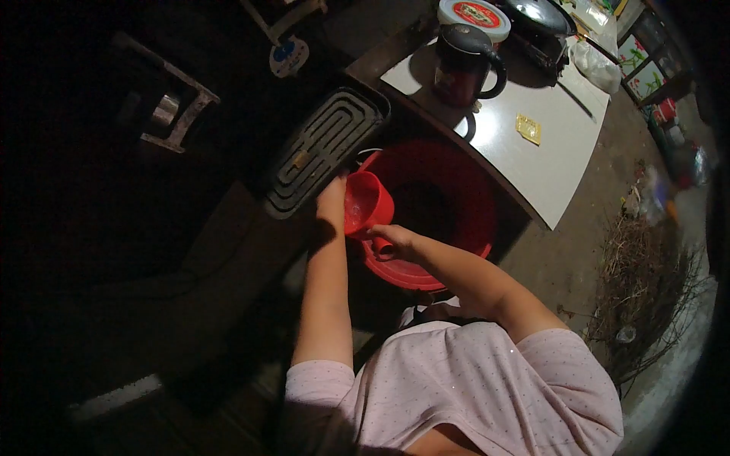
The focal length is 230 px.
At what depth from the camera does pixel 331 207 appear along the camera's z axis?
42.0 cm

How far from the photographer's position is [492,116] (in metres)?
1.128

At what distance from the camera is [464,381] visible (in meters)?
0.183

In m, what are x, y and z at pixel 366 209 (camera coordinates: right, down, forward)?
(-0.009, -0.038, 0.646)

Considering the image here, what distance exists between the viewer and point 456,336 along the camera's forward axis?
0.821 feet

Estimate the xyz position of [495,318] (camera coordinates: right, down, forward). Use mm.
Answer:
(176, 134, 273)

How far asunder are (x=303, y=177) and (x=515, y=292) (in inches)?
11.83

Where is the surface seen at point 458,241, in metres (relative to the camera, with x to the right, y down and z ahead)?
(0.612, 0.133, 1.531)

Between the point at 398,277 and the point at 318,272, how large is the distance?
48.4 centimetres

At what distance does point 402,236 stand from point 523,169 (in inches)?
18.07

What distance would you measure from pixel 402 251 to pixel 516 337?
0.873 feet

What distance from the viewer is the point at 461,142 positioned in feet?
2.054

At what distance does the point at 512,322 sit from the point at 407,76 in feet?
2.369

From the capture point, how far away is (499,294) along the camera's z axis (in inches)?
10.65

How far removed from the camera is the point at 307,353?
0.250 metres

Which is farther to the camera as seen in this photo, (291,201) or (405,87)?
(405,87)

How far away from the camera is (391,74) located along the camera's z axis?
646mm

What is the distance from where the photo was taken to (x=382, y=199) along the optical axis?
1.856 feet

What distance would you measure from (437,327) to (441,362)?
0.107 meters
